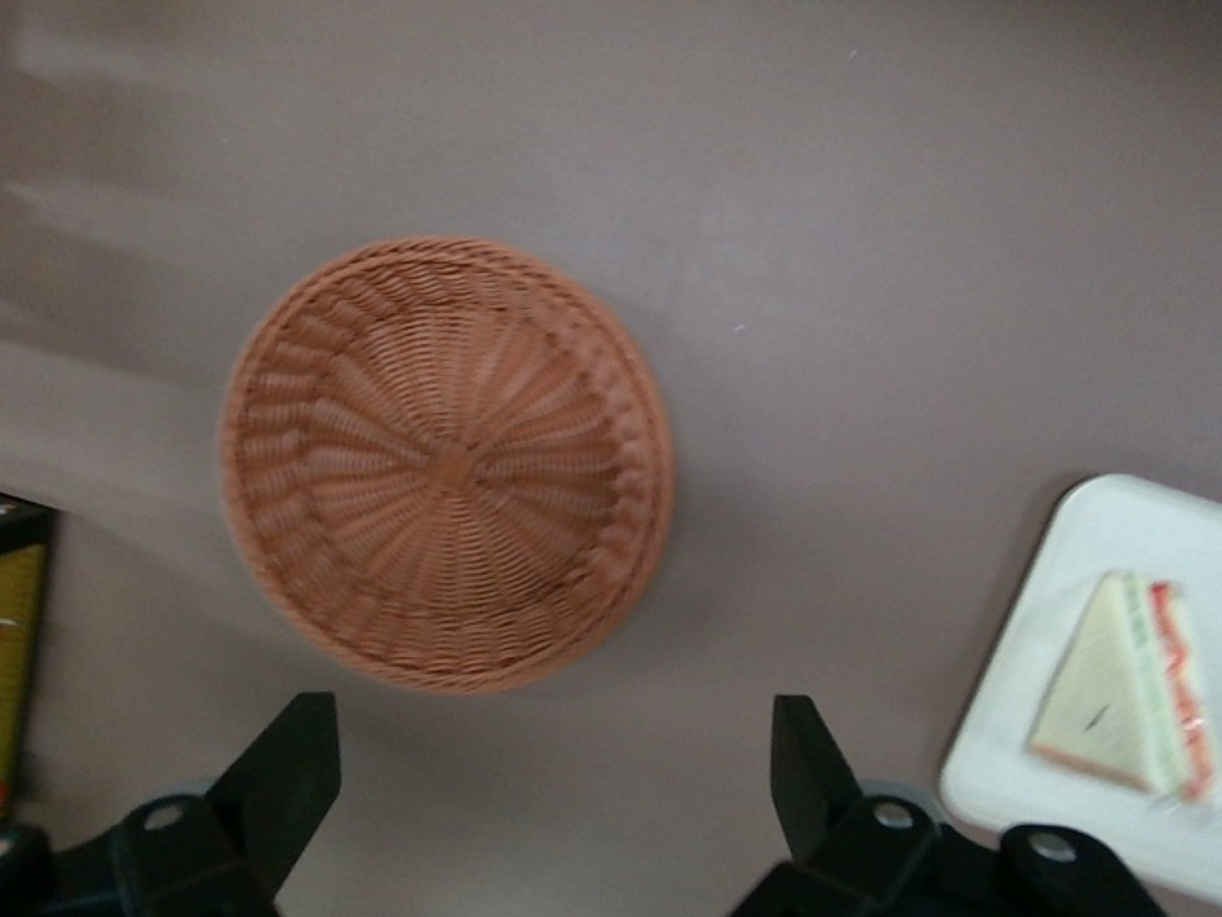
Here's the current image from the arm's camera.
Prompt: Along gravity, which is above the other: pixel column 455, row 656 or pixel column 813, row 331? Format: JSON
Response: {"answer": "pixel column 455, row 656"}

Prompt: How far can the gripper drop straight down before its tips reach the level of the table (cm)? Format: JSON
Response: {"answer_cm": 35.5}

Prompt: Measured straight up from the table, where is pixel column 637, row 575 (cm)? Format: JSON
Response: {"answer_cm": 5.2}

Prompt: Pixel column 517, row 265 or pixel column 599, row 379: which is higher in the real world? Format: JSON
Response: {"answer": "pixel column 517, row 265"}

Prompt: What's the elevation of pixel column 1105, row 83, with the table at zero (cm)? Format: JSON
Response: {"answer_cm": 0.0}

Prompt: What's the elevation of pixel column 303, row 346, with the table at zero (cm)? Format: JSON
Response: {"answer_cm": 3.7}

